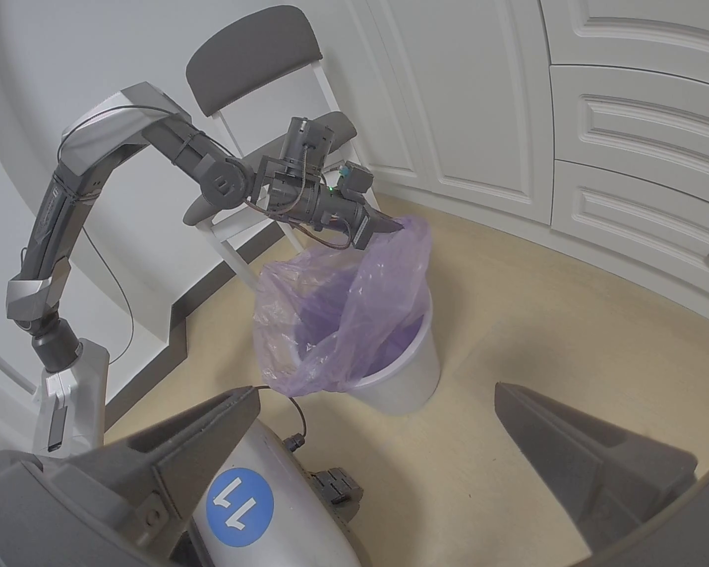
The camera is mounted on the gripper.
What distance is there between the surface at 161,395 and the surface at 161,260, in cm?
approximately 55.1 centimetres
Depth check: which is nearer the camera, the surface at 554,101 or the surface at 196,293?
the surface at 554,101
How far back from the lens is the surface at 161,260, in cm?
approximately 96.6 centimetres
